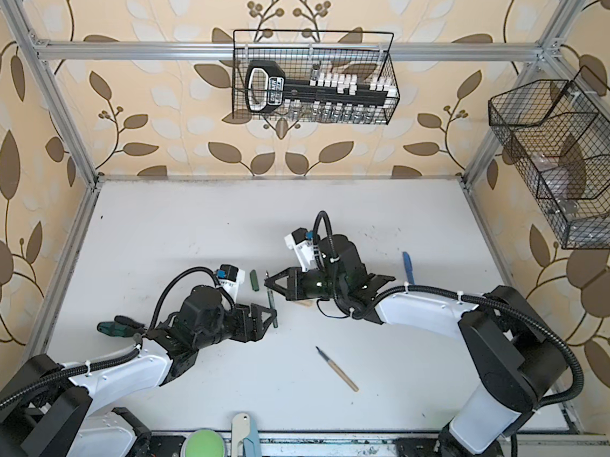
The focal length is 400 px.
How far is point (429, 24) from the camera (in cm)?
89.8
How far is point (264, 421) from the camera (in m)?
0.797
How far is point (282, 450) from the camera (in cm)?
76.0
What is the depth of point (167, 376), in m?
0.627
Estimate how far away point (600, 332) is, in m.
0.797
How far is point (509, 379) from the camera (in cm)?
46.2
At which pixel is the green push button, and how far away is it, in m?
(204, 450), 0.739 m
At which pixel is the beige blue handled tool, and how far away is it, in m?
(242, 436), 0.746 m
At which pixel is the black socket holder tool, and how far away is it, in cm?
(267, 89), 85.2 cm
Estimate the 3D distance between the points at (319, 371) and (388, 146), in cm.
67.5
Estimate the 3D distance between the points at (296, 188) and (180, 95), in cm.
44.2
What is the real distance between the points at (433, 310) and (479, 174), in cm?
82.7
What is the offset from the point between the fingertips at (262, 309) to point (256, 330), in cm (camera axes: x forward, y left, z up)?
-9.6, 1.3, -1.8
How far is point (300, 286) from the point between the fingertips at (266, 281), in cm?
10.8
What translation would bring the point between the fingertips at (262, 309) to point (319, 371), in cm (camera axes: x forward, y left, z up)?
0.8, -12.1, -13.6
